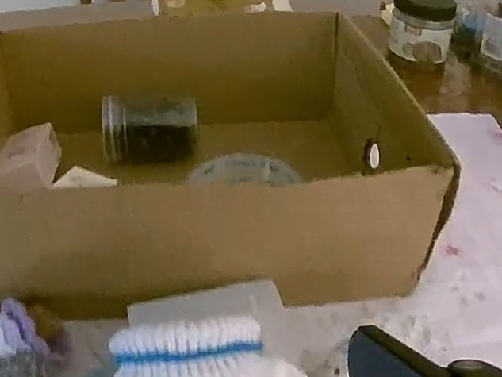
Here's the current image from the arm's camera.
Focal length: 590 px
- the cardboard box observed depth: 30 cm
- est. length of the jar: 7 cm
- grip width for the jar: 5 cm
